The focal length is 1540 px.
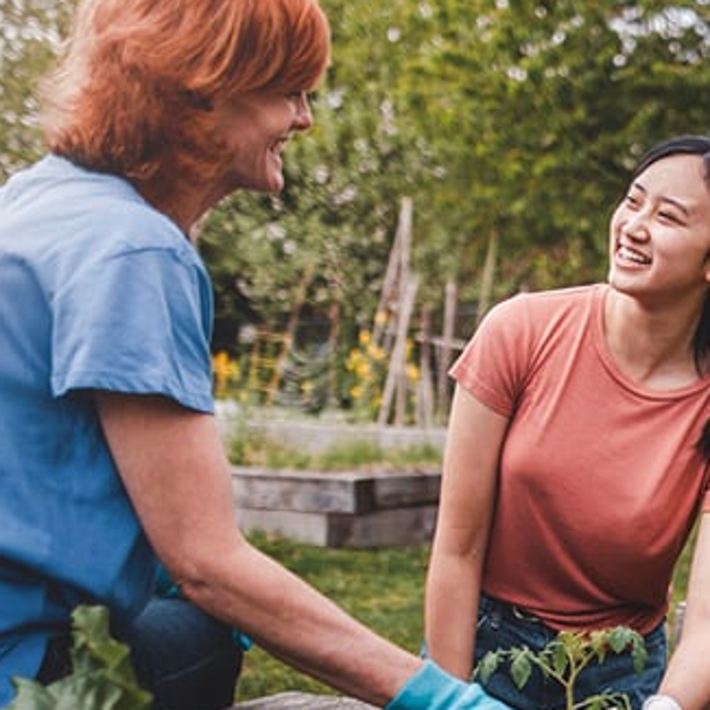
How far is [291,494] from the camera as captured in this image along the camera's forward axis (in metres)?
6.83

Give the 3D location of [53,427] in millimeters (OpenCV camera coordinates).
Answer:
(-325, 78, 1688)

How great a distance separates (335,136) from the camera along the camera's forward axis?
12.9 meters

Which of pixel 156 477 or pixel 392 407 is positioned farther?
pixel 392 407

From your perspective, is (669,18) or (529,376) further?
(669,18)

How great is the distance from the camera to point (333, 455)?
7.60 m

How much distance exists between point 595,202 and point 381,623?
316 inches

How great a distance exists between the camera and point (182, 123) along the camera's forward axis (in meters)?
1.93

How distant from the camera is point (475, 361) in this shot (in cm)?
246

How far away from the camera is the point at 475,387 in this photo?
2444 millimetres

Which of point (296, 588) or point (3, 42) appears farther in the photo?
point (3, 42)

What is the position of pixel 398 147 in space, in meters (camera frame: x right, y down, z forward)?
(0.38, -1.77, 13.23)

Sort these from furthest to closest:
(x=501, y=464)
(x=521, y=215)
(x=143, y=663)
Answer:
(x=521, y=215), (x=501, y=464), (x=143, y=663)

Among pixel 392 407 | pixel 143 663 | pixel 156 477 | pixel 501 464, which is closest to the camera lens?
pixel 156 477

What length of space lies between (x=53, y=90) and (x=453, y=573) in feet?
3.18

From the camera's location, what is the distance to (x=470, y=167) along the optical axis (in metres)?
12.9

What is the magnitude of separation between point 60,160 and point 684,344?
106 centimetres

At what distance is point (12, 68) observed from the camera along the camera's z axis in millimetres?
14540

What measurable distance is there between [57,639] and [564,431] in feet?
3.18

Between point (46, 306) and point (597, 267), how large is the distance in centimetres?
1222

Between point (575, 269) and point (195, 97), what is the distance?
1157 centimetres

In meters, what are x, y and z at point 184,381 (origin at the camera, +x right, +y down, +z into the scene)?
(-0.18, 0.03, 1.64)

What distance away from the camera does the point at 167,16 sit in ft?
6.27
